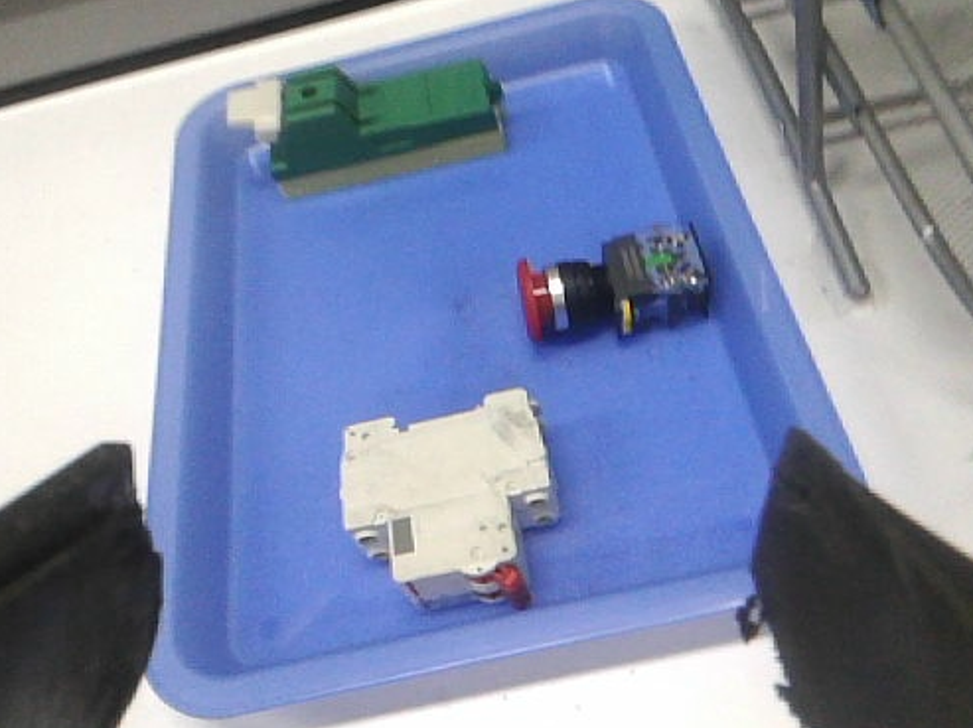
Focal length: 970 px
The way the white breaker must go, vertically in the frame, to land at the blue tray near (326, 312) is up.
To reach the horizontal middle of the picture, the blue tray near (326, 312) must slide right.
